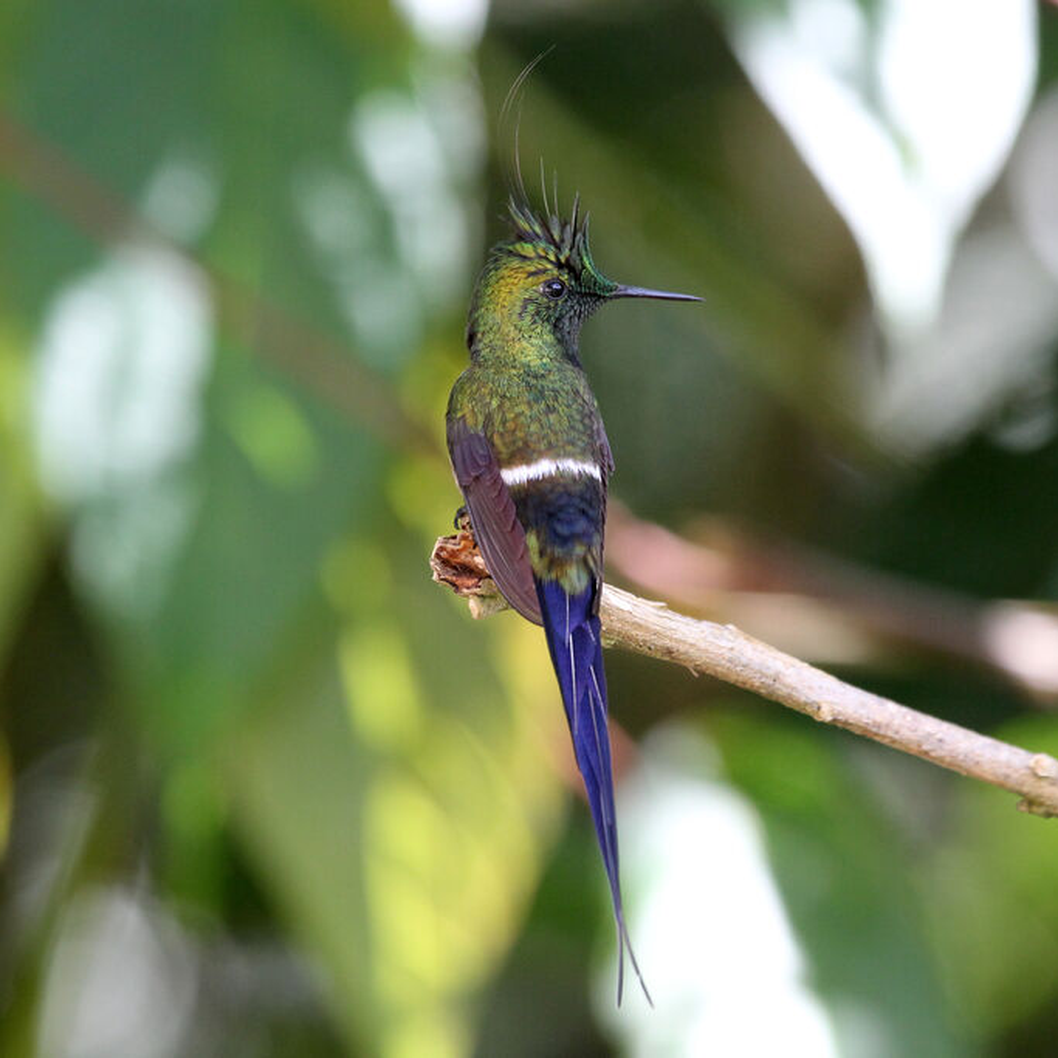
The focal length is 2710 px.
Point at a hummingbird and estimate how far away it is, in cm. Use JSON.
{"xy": [549, 473], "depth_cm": 32.2}
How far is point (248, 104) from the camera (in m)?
0.42
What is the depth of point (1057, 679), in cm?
47.0
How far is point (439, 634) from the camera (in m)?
0.45
